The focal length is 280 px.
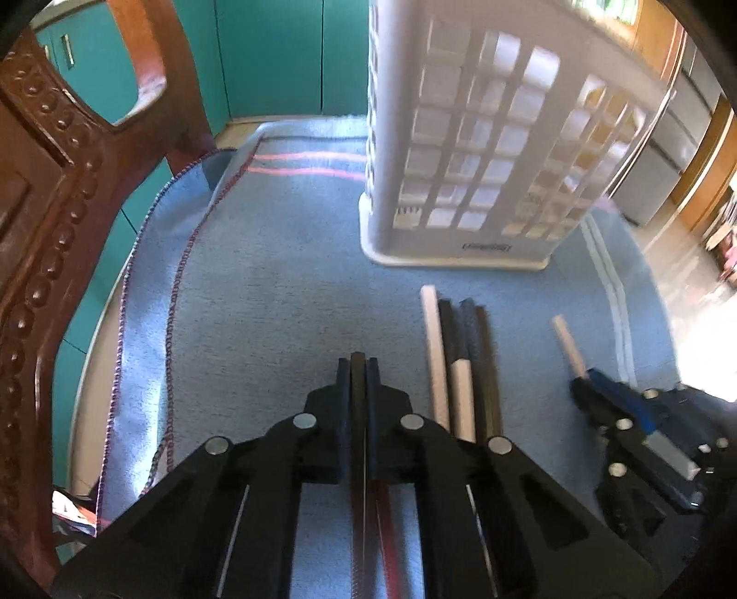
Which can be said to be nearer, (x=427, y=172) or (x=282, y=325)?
(x=427, y=172)

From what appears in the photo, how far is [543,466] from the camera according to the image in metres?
0.103

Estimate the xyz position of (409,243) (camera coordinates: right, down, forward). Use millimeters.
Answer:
(29, -29, 150)

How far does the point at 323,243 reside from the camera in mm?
162

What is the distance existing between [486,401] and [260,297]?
0.124 m

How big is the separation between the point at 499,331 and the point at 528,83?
12.4cm

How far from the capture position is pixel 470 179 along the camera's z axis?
0.354 feet

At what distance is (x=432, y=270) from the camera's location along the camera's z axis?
161 mm

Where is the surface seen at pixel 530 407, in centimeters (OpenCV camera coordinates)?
(9.2, 5.8, 12.0)

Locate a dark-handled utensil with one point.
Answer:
(358,397)

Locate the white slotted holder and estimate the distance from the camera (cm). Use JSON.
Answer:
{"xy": [484, 152], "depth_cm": 9.4}

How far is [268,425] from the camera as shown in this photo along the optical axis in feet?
0.361

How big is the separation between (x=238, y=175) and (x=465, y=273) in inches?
6.53

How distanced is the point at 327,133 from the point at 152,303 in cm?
17.6

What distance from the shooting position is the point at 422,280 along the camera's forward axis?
0.516 ft

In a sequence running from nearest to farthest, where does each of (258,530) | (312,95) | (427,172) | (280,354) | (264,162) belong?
(258,530) → (427,172) → (280,354) → (264,162) → (312,95)

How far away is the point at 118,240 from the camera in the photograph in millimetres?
551

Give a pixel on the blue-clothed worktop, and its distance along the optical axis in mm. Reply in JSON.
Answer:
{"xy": [276, 285], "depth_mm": 144}

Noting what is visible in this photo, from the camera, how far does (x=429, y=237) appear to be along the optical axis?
14.6 centimetres

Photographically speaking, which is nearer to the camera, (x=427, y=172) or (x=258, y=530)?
(x=258, y=530)
